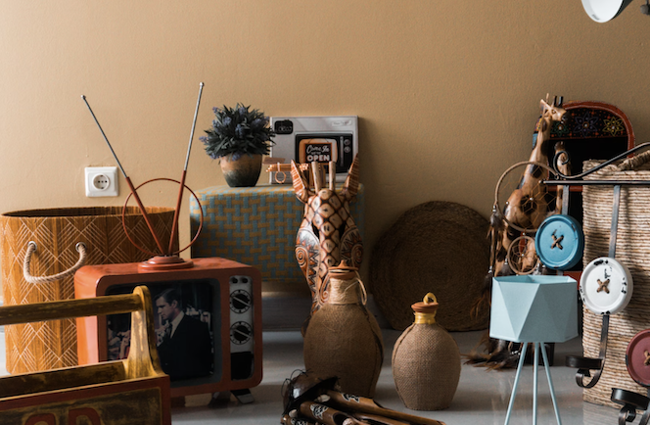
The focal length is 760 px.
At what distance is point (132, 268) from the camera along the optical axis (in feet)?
5.45

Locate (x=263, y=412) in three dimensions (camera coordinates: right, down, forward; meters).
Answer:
(-0.13, 0.43, 1.65)

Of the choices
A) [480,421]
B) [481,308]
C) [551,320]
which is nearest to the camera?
[551,320]

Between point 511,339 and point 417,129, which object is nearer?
point 511,339

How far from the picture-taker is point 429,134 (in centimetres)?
251

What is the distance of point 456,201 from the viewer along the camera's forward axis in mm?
2516

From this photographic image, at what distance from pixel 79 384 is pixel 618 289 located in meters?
1.04

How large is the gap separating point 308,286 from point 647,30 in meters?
1.41

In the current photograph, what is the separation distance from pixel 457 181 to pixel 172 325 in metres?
1.19

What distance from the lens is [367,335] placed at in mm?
1653

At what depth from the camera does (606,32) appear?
245cm

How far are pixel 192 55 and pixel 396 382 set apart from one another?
54.8 inches

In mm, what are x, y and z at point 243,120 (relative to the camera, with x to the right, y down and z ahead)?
(-236, -267, 2242)

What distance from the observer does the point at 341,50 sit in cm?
250

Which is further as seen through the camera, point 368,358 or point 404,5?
point 404,5

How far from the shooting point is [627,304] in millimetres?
1493

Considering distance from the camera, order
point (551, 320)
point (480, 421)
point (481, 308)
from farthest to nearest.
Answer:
point (481, 308) → point (480, 421) → point (551, 320)

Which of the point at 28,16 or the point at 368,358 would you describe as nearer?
the point at 368,358

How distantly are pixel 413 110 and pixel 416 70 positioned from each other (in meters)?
0.13

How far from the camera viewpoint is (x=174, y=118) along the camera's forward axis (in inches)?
99.7

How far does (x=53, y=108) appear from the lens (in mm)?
2559

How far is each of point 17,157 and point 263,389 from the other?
1.28m

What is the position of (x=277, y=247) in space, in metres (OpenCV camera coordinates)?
(-0.13, 0.10, 2.21)
